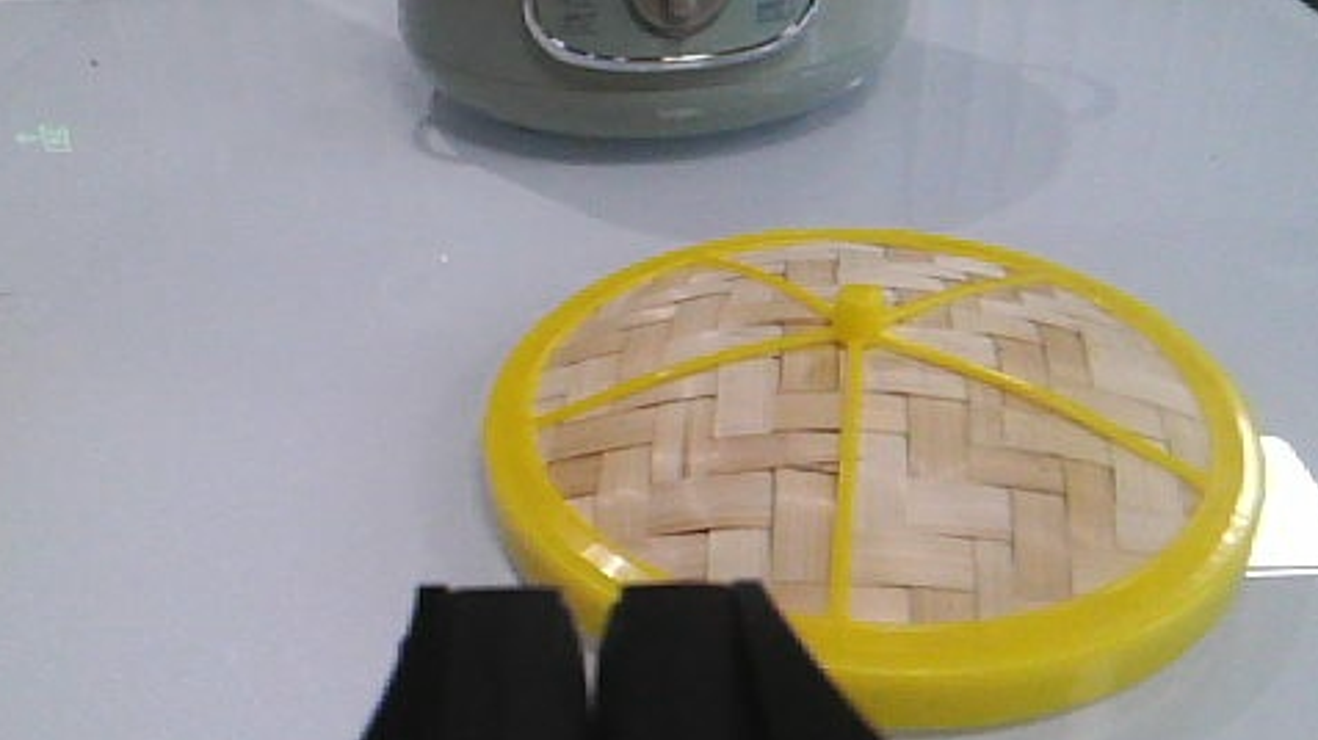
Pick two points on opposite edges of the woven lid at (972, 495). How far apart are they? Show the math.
Physical size ≈ 20.9 cm
Edges: (521, 345), (1234, 582)
Size in pixels = √((1234 − 521)² + (582 − 345)²) = 751 px
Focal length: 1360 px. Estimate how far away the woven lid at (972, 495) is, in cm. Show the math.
Distance = focal length × physical size / size in pixels = 1360 × 20.9 / 751 = 37.8 cm
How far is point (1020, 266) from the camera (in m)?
0.459
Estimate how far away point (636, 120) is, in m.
0.577
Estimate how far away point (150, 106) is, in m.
0.690
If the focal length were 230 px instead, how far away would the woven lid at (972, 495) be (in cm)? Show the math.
Distance = focal length × physical size / size in pixels = 230 × 20.9 / 751 = 6.4 cm
